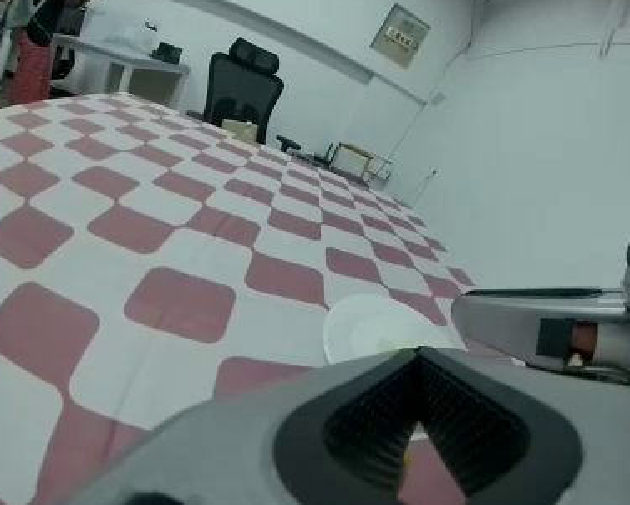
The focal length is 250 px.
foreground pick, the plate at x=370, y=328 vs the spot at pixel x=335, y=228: the plate at x=370, y=328
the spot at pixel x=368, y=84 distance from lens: 90.1 inches
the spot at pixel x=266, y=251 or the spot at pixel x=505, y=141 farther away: the spot at pixel x=505, y=141
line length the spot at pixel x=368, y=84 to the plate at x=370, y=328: 108.8 inches
